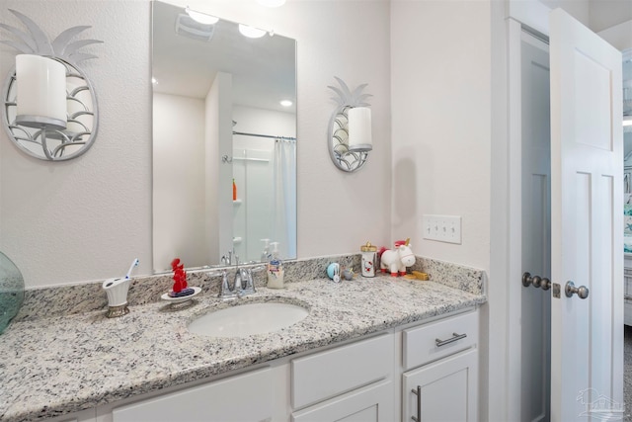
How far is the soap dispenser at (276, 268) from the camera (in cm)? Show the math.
Endpoints: (275, 241), (275, 288)
Actual size ≈ 20.7 cm
Size in the image = 288 − 241 = 47 px
Focal length ≈ 290 px
Distance = focal length × actual size ÷ size in the image = 290 × 20.7 ÷ 47 = 127.7 cm
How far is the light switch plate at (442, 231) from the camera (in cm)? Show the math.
Endpoints: (422, 229), (461, 229)
Actual size ≈ 18.6 cm
Size in the image = 461 − 422 = 39 px
Distance = focal length × actual size ÷ size in the image = 290 × 18.6 ÷ 39 = 138.3 cm
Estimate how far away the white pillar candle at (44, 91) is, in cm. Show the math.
Endpoints: (39, 55), (39, 127)
Actual size ≈ 21.0 cm
Size in the image = 127 − 55 = 72 px
Distance = focal length × actual size ÷ size in the image = 290 × 21.0 ÷ 72 = 84.6 cm
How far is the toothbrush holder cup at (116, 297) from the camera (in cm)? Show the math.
Endpoints: (116, 277), (116, 317)
Actual size ≈ 13.2 cm
Size in the image = 317 − 277 = 40 px
Distance = focal length × actual size ÷ size in the image = 290 × 13.2 ÷ 40 = 95.7 cm
